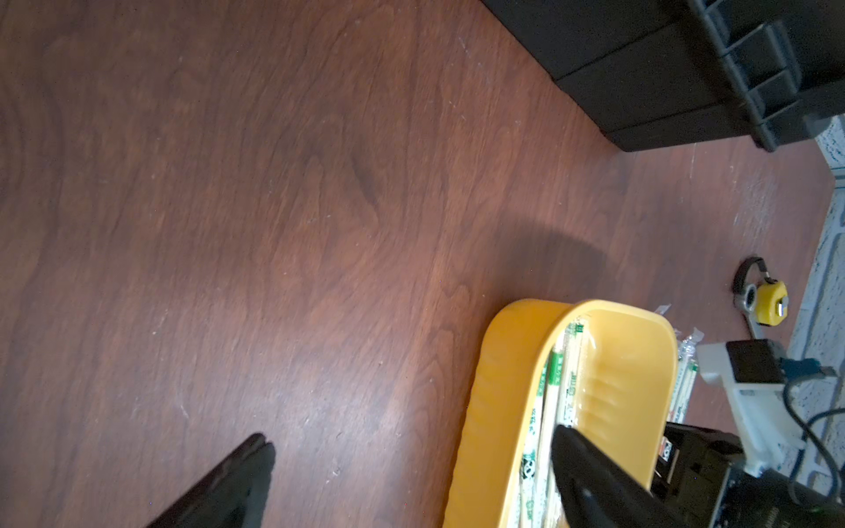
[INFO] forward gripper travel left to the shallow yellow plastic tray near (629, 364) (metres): 0.144
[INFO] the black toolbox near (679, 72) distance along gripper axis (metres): 0.146
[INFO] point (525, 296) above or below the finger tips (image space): above
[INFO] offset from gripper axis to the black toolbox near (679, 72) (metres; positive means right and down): (0.157, -0.106)
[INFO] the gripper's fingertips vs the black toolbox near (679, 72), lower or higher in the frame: lower
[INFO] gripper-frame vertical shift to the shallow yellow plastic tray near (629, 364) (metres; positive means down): 0.109
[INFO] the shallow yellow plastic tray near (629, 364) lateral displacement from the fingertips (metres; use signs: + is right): 0.196
